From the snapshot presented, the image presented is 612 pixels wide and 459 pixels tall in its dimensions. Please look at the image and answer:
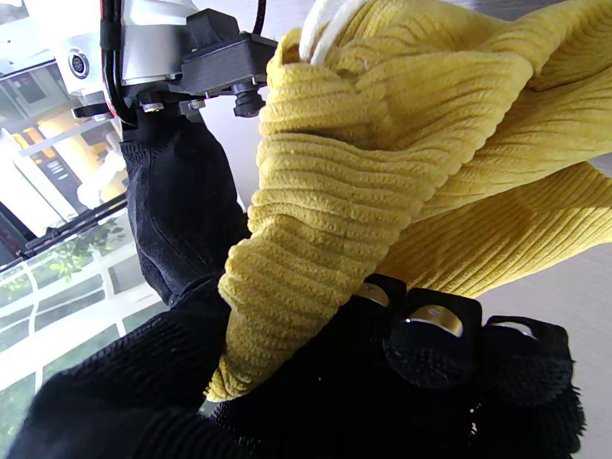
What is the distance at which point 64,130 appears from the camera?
7.837ft

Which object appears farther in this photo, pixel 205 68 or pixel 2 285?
pixel 2 285

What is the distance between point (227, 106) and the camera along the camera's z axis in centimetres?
71.1

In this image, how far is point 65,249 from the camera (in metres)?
1.09

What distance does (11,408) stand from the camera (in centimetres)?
62.2

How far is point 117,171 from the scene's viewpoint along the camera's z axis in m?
2.34

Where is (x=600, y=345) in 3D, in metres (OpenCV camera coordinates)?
(0.236, 0.093, 0.264)

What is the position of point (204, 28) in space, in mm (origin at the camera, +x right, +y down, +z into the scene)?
(-47, -94, 169)

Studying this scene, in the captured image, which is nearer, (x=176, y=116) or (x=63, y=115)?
(x=176, y=116)

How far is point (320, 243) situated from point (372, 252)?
0.62 inches

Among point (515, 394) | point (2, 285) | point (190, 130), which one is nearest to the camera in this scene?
point (515, 394)

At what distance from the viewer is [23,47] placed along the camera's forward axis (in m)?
3.51

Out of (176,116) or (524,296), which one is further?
(524,296)

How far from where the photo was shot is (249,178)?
860mm

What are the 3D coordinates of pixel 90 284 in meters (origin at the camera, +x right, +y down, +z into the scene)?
(-0.551, 0.140, 0.906)

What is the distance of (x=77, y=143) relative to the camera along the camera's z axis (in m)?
2.43

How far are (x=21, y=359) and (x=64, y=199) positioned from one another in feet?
6.92

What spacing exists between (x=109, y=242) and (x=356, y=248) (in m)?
1.13

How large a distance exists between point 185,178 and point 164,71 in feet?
0.17

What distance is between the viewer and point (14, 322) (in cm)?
83.8

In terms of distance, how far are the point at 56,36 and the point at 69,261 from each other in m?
1.05

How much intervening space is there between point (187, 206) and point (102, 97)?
0.218ft

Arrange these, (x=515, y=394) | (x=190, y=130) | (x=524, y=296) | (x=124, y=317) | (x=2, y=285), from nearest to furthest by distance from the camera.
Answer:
(x=515, y=394)
(x=190, y=130)
(x=524, y=296)
(x=124, y=317)
(x=2, y=285)
